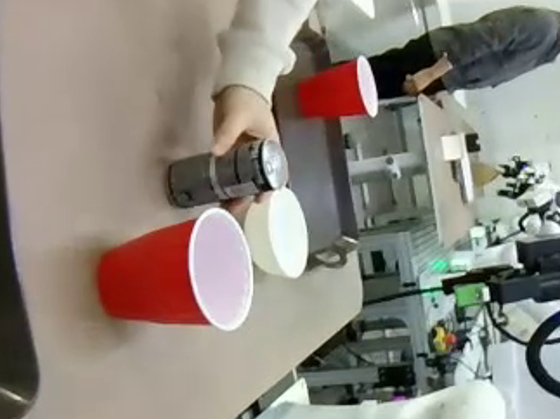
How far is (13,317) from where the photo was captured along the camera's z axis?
400mm

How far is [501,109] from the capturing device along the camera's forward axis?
4816 mm

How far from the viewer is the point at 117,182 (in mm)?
574

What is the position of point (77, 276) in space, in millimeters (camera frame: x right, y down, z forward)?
(-173, 53, 513)

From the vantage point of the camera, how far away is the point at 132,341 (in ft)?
1.876

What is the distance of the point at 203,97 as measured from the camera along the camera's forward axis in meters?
0.732

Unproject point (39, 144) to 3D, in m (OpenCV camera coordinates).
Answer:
(-0.196, -0.055, 0.486)

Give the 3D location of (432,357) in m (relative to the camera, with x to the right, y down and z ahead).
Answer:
(0.593, 0.579, 2.360)

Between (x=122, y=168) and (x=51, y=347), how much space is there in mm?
187

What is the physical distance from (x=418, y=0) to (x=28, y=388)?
3.854 meters

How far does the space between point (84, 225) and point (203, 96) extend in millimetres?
263

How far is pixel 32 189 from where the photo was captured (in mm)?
475

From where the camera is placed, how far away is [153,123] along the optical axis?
25.16 inches

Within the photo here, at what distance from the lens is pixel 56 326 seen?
0.482 meters

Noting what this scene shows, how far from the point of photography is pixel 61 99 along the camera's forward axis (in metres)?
0.517

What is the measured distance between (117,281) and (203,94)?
0.300 m
